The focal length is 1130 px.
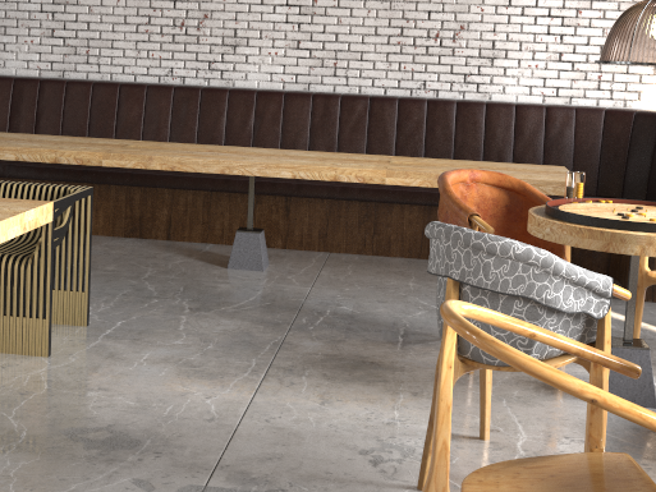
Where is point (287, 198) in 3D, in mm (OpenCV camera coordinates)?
(-300, -347, 8284)

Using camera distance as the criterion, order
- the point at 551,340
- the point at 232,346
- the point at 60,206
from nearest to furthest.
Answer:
the point at 551,340 < the point at 60,206 < the point at 232,346

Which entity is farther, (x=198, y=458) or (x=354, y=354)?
(x=354, y=354)

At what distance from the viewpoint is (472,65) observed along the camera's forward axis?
29.4 ft

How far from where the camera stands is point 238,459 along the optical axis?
4.12 m

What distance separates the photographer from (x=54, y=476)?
3850 millimetres

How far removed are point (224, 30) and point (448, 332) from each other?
683cm

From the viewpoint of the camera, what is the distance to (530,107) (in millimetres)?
8539

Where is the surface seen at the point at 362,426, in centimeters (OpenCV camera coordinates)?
(13, 71, 456)

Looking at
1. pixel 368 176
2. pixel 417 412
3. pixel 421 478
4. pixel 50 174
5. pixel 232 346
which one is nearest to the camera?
pixel 421 478

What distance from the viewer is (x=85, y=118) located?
880 cm

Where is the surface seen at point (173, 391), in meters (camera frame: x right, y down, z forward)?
(-0.66, 0.62, 4.84)

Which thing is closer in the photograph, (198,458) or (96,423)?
(198,458)

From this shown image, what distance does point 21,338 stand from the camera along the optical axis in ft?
17.1

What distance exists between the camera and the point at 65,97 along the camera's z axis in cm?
883

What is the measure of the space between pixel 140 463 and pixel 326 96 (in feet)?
16.6

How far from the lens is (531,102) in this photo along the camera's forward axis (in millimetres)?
8701

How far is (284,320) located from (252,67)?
137 inches

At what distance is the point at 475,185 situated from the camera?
5.82 meters

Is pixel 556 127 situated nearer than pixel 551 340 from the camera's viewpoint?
No

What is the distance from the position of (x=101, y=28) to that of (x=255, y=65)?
132 centimetres

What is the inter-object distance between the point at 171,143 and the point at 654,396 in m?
4.10

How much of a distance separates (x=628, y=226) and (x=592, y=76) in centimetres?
449
